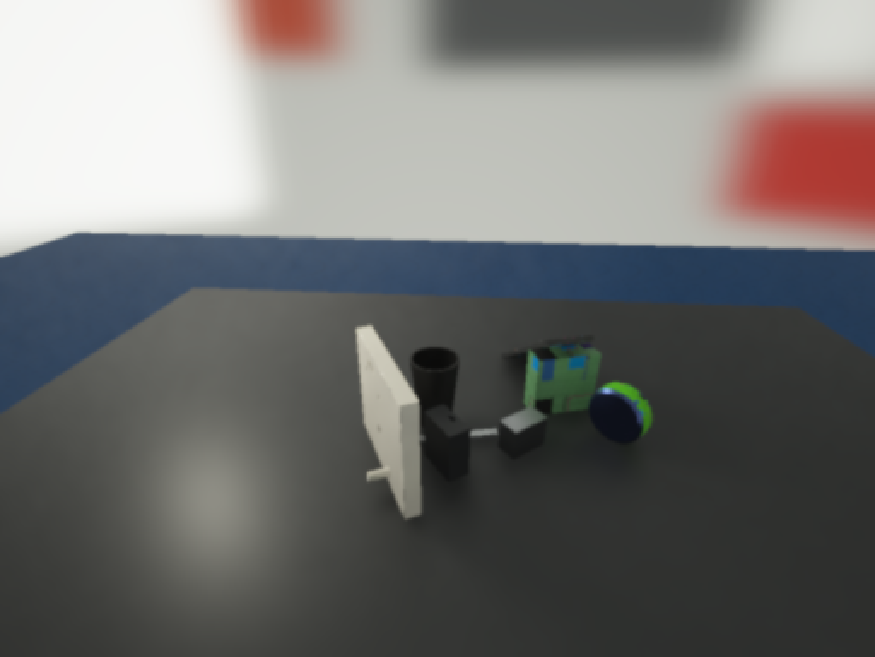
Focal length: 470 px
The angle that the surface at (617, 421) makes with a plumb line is 0°.
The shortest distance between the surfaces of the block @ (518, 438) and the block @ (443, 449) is 2.6 in.
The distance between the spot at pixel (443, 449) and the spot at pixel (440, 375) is 4.1 in.
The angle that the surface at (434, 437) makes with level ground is 89°.
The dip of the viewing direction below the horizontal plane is 26°.
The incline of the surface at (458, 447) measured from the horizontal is 90°.
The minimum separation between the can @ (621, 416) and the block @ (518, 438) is 3.1 in.
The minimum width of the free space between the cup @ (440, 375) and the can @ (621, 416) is 7.9 in.
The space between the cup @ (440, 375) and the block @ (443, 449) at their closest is 1.2 in.
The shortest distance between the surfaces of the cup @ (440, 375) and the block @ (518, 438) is 3.2 in.
